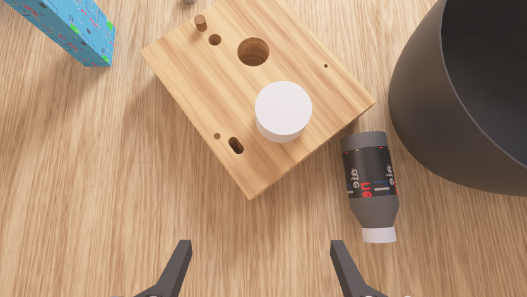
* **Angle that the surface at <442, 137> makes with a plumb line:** 3°
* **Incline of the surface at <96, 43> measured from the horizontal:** 90°
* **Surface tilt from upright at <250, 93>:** 90°
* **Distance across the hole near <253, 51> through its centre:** 3.4 cm
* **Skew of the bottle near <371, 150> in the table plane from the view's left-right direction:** 85°
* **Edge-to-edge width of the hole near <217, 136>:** 0.7 cm
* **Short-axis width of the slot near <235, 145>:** 1.0 cm
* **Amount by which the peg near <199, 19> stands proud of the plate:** 1.2 cm
